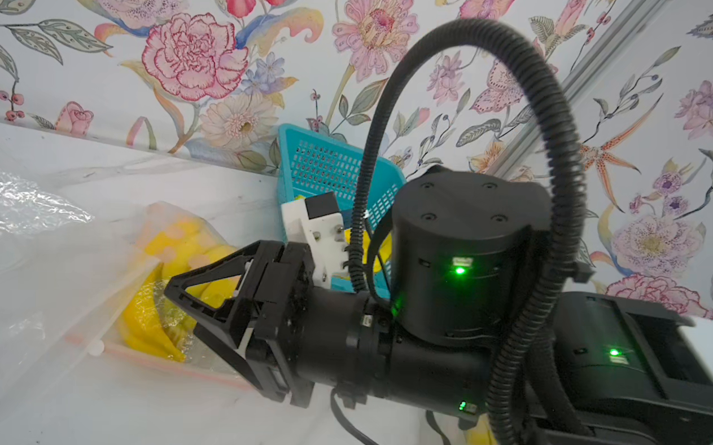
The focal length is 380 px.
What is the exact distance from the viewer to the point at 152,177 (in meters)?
0.56

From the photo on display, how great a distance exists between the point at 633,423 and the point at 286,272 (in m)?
0.17

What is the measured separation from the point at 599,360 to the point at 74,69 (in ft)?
2.17

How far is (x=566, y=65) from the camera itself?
0.92 meters

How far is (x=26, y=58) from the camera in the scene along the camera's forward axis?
473mm

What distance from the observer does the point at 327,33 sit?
0.65 meters

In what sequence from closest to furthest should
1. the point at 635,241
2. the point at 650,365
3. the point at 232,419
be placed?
the point at 650,365 → the point at 232,419 → the point at 635,241

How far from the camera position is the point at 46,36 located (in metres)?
0.47

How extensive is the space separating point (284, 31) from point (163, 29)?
18.1 centimetres

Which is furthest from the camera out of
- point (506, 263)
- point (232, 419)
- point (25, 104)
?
point (25, 104)

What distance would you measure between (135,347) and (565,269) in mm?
366

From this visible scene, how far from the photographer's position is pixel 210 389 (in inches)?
15.18

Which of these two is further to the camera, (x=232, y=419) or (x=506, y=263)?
(x=232, y=419)

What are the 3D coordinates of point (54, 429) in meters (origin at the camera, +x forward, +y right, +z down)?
(0.282, -0.269, 0.173)

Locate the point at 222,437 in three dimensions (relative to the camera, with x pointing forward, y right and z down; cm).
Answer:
(35.9, -13.9, 21.0)

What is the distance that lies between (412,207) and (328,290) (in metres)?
0.09

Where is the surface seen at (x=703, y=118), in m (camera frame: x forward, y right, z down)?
(0.783, 0.570, -0.157)

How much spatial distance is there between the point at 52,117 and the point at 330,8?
18.13 inches

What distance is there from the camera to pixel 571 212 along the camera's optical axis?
0.14 m

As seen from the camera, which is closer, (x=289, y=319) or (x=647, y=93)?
(x=289, y=319)

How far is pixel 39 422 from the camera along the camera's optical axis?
0.915 feet

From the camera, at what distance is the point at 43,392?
11.64 inches

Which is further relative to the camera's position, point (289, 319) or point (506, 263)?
point (289, 319)
